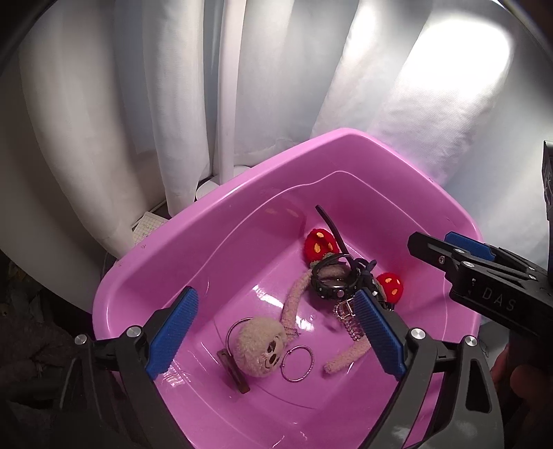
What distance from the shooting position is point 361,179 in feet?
0.950

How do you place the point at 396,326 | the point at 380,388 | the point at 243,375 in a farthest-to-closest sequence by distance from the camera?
the point at 243,375 > the point at 380,388 > the point at 396,326

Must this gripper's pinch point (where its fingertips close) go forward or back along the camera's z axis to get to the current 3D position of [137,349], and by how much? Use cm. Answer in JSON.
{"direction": "back", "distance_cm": 7.3}

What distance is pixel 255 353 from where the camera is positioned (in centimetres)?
19.3

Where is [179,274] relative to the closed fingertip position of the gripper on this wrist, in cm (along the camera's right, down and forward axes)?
(-7.8, 0.0, 2.6)

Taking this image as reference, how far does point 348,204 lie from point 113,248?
0.388 meters

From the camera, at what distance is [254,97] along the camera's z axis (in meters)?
0.273

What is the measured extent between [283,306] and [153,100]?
315mm

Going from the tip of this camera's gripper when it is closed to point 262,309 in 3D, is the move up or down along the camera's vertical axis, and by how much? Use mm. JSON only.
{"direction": "down", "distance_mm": 76}

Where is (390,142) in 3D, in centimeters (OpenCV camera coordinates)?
(15.4, -12.1, 24.0)

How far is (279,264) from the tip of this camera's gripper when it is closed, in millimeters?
200

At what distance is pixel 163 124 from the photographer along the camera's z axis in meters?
0.200

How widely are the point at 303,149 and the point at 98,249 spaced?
0.405 metres

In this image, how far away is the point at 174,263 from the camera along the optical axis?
0.474 ft

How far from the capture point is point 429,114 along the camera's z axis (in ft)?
0.567

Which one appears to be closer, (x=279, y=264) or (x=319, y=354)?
(x=319, y=354)

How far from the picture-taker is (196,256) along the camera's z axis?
0.164m

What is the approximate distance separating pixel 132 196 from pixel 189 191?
0.371ft

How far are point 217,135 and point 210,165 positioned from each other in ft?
0.262

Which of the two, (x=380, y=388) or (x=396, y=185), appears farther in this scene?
(x=396, y=185)

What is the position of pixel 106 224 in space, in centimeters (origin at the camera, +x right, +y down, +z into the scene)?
(-23.9, -1.0, 22.5)

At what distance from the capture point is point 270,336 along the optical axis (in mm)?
208

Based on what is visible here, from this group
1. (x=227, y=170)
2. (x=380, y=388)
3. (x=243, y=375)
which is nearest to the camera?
(x=380, y=388)

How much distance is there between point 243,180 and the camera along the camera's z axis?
0.166m

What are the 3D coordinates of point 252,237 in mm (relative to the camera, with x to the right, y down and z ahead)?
(-26, 6, 225)

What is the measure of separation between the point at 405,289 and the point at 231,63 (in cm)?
43.0
